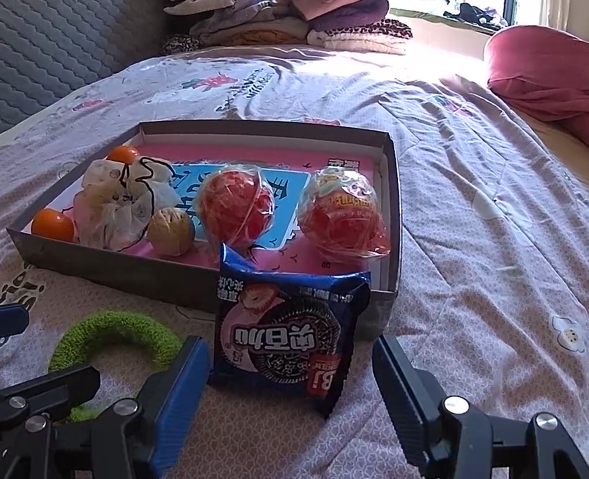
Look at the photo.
Question: What distance is the blue cookie packet at [286, 337] from the camera at, in cm? Tell me briefly.
Answer: Somewhere near 13.1 cm.

Question: Tell me the distance from the camera to the shallow grey box at [125, 265]. Report lengths in cm. Tell me briefly.
Answer: 17.6 cm from the camera.

Question: Estimate the real-world distance between the blue cookie packet at [286, 337] and point [149, 40]. Report lengths in cm. Tell me briefly.
Answer: ~137.0 cm

Question: Find the depth of point [423, 385]. Report lengths in cm. Answer in a sentence.
Answer: Point [423, 385] sits about 8.3 cm away.

Question: how far is it point [284, 159] to the shallow grey box at [125, 265]
Report lengths in cm. Tell me briefly.
Answer: Roughly 19.8 cm.

